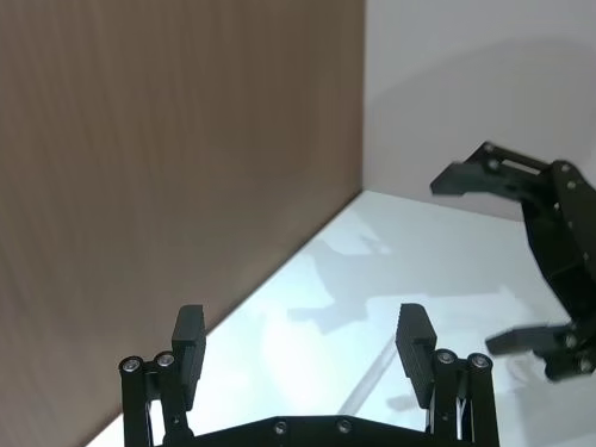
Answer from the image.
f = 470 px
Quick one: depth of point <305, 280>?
58.8 cm
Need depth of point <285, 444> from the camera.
12.8 cm
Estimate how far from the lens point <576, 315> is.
21.5 cm
